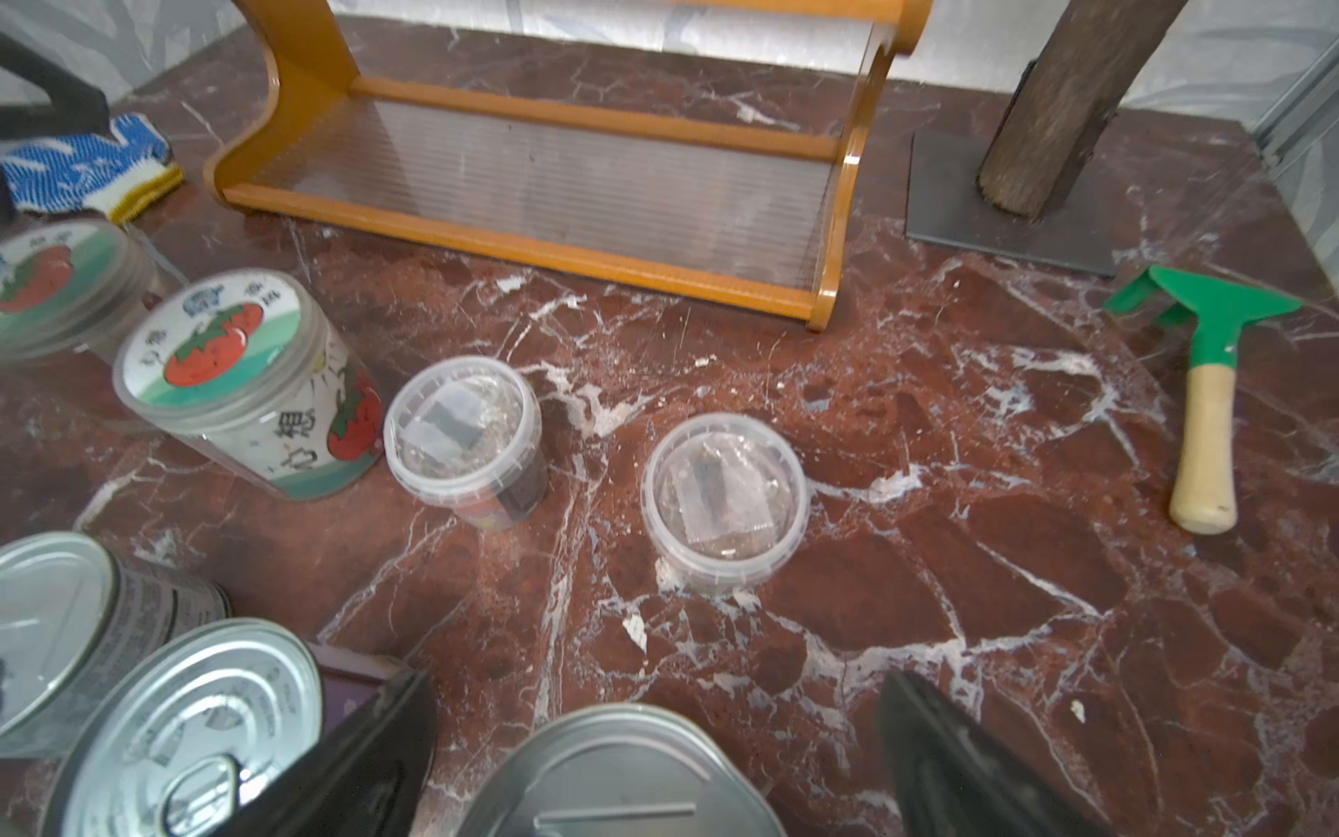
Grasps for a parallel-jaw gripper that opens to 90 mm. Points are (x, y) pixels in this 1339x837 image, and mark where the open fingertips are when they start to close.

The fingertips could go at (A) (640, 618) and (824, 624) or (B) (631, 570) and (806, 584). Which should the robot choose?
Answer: B

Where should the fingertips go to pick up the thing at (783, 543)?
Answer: [[627, 495], [815, 550]]

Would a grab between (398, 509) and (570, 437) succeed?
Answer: Yes

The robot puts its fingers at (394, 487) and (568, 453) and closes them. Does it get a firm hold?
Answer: Yes

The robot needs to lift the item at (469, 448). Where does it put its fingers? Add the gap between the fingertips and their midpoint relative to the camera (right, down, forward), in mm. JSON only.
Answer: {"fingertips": [[402, 515], [558, 407]], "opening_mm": 90, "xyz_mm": [-87, 18, 242]}

